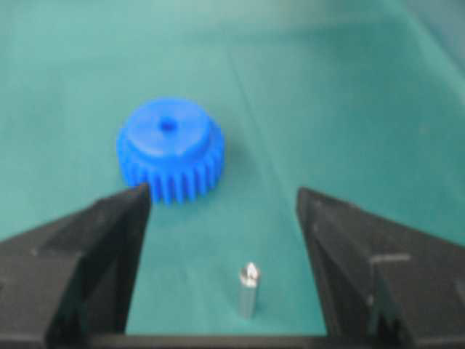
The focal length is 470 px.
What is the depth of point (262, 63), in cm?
46.0
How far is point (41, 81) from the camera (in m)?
0.436
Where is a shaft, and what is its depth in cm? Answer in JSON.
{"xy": [248, 290], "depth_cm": 26.5}
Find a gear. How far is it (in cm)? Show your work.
Location: (170, 149)
Opposite edges: (116, 150), (224, 150)
Size in the image = 224 - 116 = 108 px
True size: about 7.9 cm
Depth = focal length * true size / size in the image = 470 * 7.9 / 108 = 34.4 cm
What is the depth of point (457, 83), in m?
0.444
